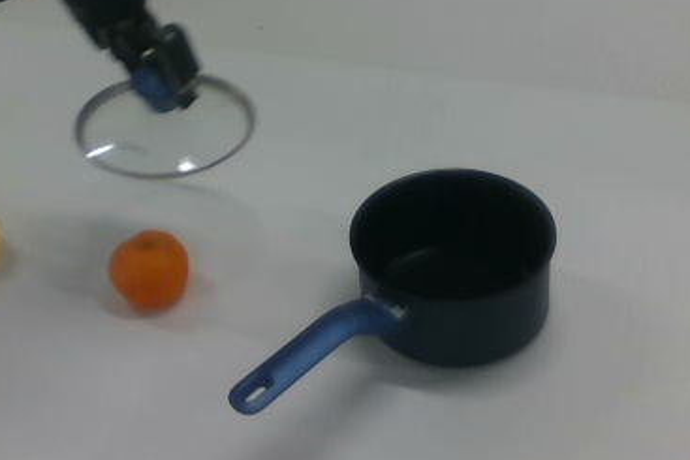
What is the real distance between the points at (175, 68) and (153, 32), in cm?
3.6
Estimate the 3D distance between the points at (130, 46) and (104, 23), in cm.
4.1
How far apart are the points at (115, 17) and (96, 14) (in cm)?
1.6
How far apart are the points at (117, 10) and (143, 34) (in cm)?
3.4
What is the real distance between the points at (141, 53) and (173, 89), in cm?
5.0
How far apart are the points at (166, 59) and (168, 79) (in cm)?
4.2
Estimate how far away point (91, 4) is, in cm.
93.2
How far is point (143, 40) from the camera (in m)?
0.968
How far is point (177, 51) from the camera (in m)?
0.959
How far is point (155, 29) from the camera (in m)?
0.958
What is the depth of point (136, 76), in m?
1.069
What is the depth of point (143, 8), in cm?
95.5
